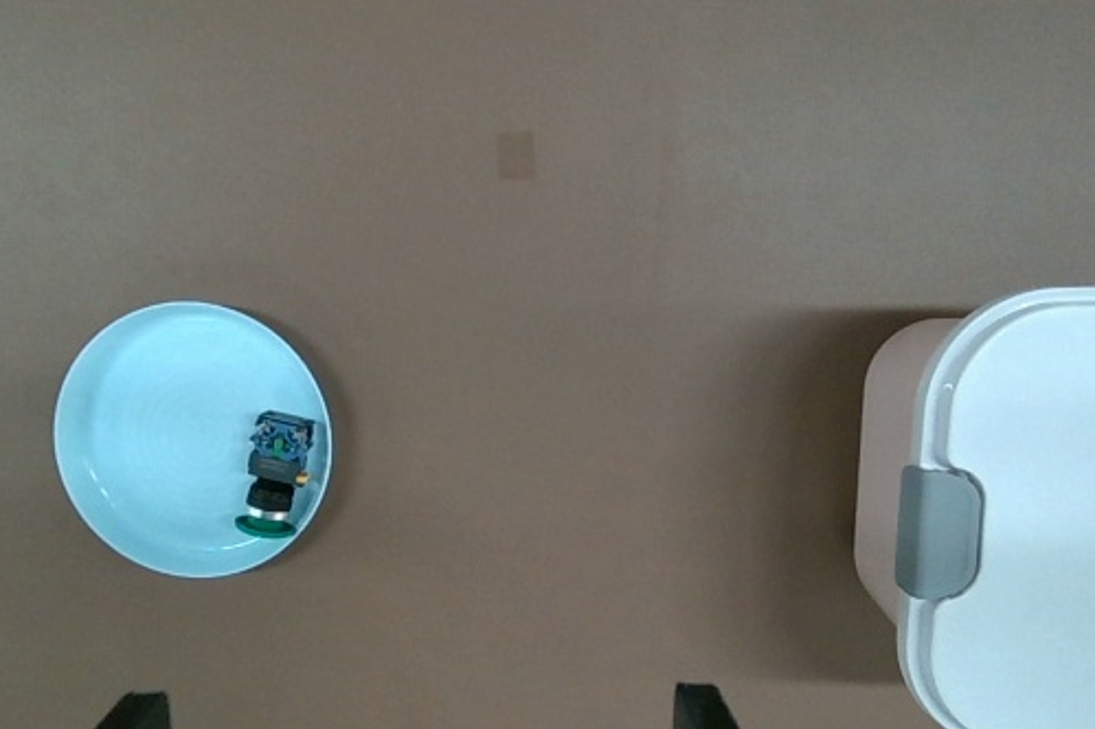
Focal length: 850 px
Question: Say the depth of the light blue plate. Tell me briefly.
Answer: The light blue plate lies at roughly 57.0 centimeters from the camera.

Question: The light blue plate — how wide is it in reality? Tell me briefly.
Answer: Measured across, the light blue plate comes to 18.4 centimeters.

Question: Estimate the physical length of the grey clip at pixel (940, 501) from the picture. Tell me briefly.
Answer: Measured end to end, the grey clip at pixel (940, 501) is approximately 6.2 centimeters.

